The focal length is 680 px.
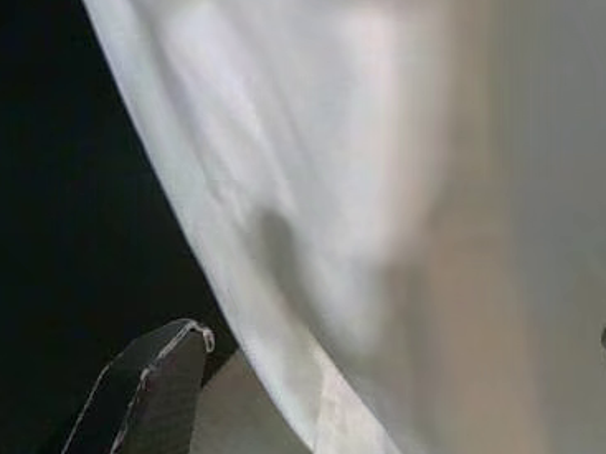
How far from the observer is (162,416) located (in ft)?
0.303

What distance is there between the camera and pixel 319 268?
0.164 metres

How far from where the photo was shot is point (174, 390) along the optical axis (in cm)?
9.9

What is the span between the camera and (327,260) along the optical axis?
0.530 feet

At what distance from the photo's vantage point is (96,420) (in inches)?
3.22

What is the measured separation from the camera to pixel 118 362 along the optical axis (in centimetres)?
9.5

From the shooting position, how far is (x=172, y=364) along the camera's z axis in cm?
9.9
